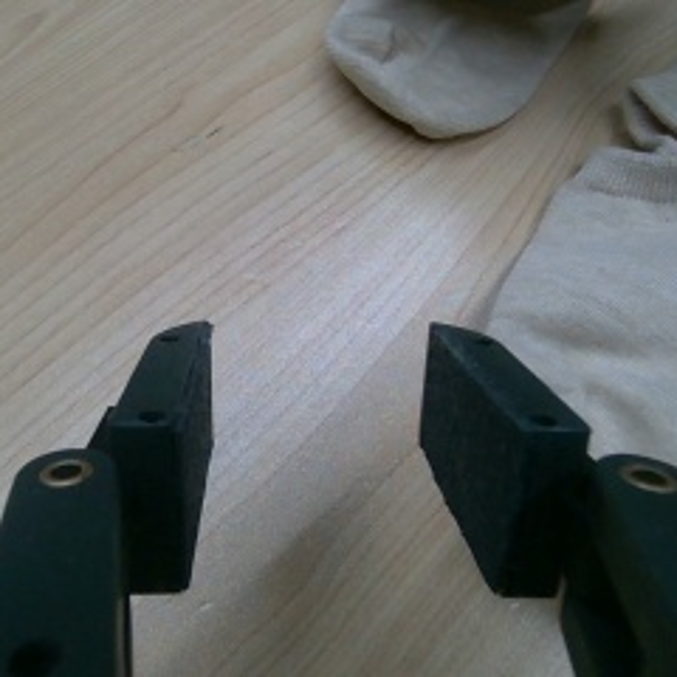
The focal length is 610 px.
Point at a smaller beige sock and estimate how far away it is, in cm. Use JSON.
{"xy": [447, 60], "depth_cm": 21.0}
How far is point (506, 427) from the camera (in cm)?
7.5
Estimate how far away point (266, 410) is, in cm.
15.1
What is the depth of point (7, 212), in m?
0.198
